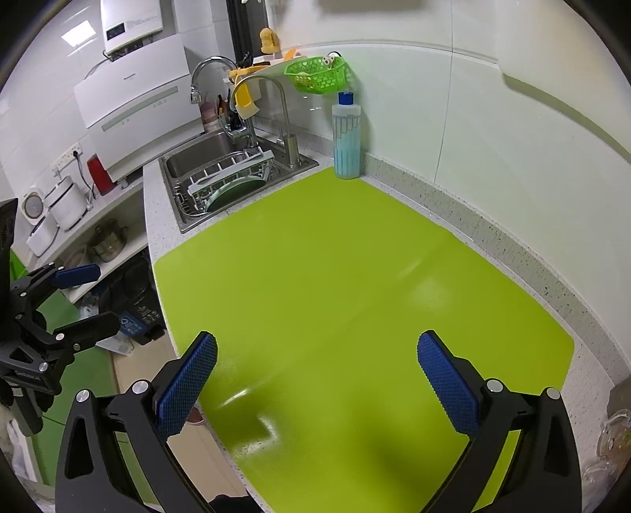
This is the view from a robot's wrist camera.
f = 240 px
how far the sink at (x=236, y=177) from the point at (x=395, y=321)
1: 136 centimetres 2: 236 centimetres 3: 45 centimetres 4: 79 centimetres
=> 3
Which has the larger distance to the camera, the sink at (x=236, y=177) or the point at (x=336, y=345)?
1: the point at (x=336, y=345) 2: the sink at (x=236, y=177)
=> 2
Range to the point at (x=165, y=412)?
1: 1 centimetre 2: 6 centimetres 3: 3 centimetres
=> 2
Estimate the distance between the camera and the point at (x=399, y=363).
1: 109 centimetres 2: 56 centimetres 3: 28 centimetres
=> 3
